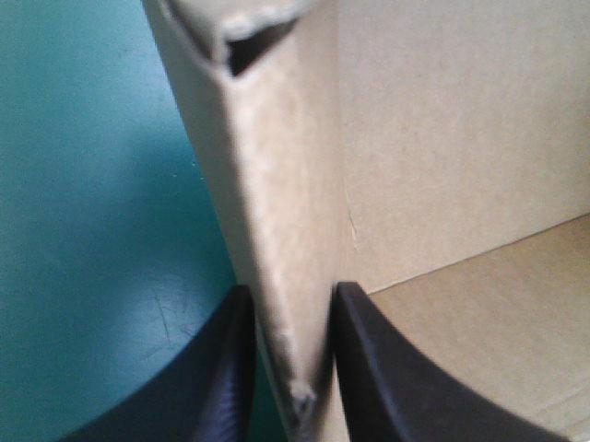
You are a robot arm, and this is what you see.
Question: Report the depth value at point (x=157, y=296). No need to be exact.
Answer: 0.28 m.

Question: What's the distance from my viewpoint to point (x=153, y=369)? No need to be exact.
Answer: 0.28 m.

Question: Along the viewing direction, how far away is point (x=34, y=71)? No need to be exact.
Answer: 0.26 m.

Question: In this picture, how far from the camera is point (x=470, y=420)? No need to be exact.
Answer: 0.06 m.

